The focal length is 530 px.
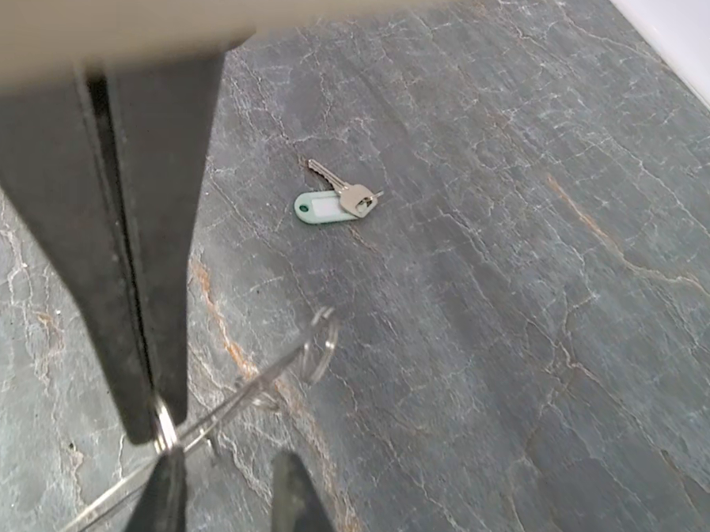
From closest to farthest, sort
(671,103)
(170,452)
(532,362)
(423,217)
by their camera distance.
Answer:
(170,452)
(532,362)
(423,217)
(671,103)

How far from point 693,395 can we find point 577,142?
0.178m

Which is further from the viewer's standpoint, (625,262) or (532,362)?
(625,262)

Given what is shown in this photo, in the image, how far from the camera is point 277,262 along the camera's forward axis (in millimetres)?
322

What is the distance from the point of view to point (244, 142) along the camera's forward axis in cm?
35.6

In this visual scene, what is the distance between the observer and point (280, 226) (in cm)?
33.4

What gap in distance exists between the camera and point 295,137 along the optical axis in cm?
37.3

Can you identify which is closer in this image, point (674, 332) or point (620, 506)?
point (620, 506)

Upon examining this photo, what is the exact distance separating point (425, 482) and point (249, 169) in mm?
193

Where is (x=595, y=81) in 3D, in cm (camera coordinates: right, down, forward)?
(19.9, -15.3, 50.6)

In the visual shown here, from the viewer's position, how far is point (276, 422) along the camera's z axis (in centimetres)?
28.1

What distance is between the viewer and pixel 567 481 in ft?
1.058

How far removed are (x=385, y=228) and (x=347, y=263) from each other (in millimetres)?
38

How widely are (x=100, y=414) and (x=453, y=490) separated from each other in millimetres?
176

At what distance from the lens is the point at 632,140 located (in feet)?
1.566

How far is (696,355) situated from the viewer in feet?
1.277

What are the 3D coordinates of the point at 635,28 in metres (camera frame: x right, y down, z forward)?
(0.262, -0.220, 0.569)

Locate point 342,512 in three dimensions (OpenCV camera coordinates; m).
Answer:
(-0.010, 0.106, 0.274)

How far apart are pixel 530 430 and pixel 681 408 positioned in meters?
0.096

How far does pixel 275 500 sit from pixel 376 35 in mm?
427

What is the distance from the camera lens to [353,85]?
41.5 cm

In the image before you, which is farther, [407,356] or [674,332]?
[674,332]

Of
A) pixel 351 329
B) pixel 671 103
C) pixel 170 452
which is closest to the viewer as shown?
pixel 170 452
